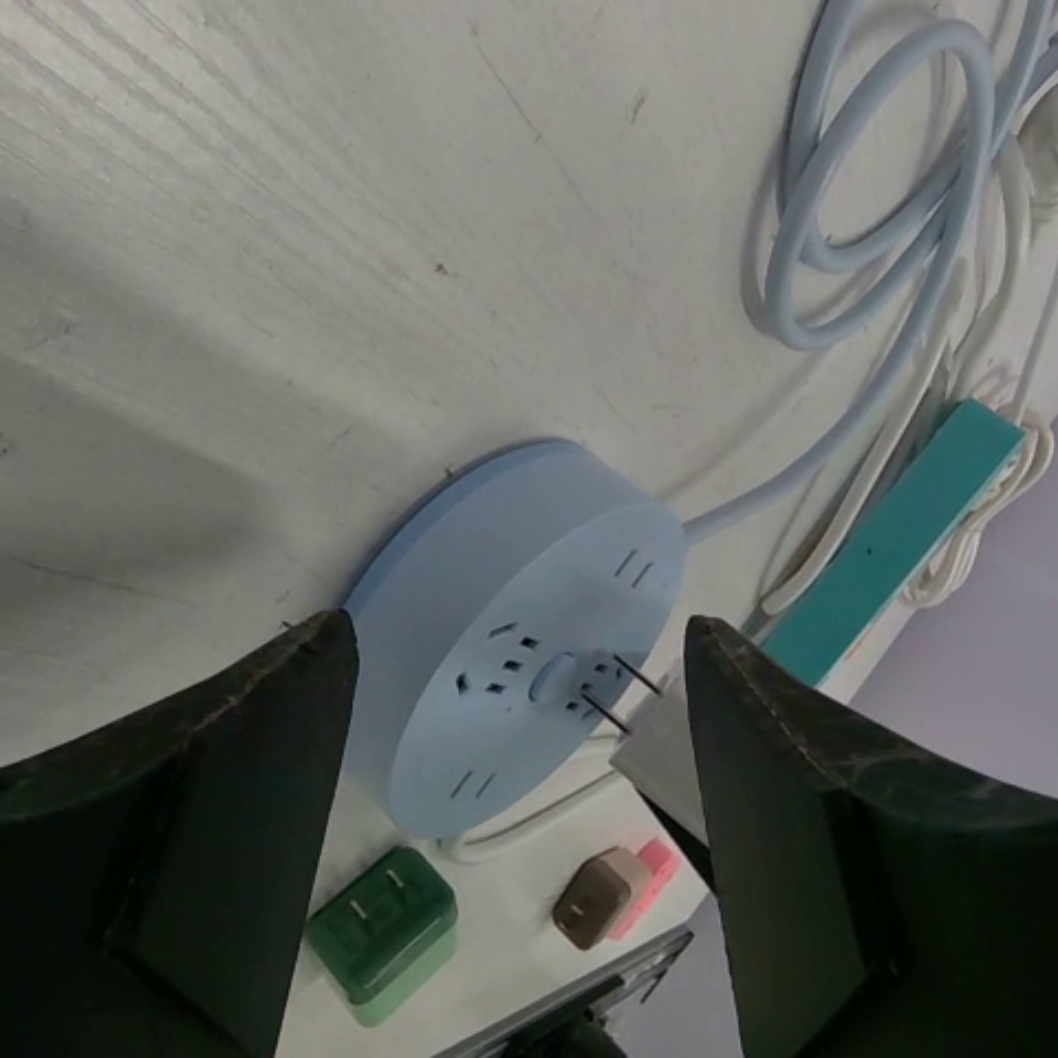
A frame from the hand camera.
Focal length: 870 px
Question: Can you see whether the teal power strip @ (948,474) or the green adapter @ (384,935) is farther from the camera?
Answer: teal power strip

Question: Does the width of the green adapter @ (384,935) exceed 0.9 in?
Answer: yep

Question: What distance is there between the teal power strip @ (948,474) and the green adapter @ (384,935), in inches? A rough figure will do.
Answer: 12

